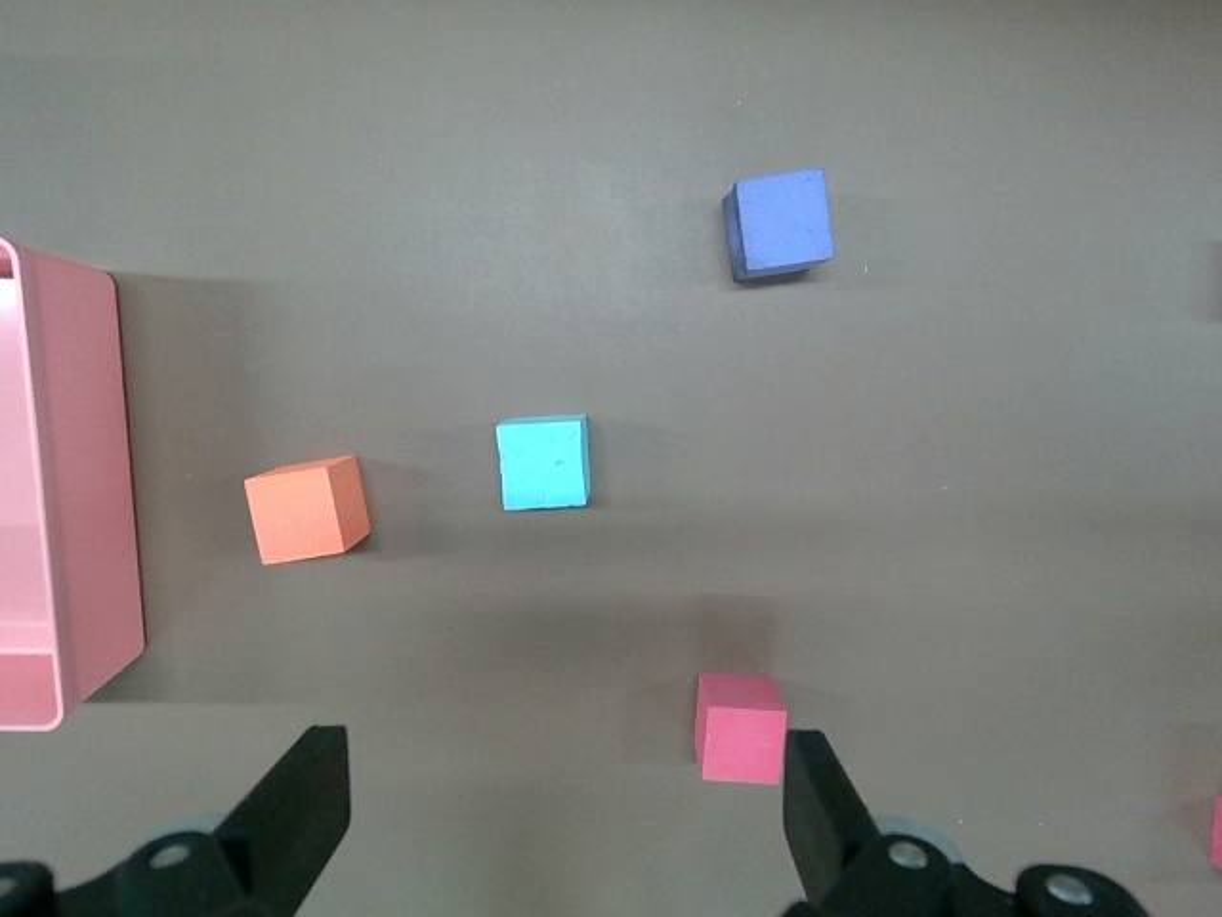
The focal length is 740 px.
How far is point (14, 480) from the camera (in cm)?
56.9
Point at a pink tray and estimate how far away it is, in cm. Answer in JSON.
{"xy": [69, 568], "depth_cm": 49.6}
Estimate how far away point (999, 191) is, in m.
0.541
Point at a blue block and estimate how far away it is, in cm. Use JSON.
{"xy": [778, 214], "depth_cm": 48.8}
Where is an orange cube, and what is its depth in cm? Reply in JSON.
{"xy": [308, 507], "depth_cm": 51.3}
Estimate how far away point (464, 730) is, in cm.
60.3
